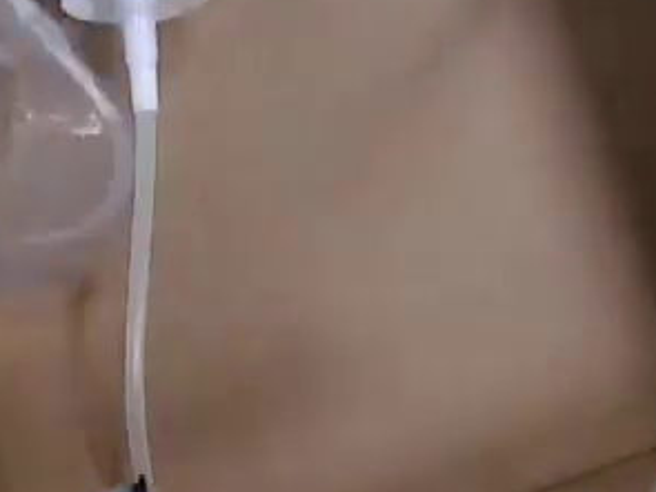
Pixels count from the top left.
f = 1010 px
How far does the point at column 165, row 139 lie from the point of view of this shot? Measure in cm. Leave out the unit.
16.1
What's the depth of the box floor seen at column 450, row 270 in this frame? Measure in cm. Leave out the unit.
16.5
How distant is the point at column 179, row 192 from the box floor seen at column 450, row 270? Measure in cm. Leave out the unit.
4.5
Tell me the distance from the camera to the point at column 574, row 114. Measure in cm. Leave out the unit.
16.8
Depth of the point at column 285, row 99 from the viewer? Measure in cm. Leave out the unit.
16.0
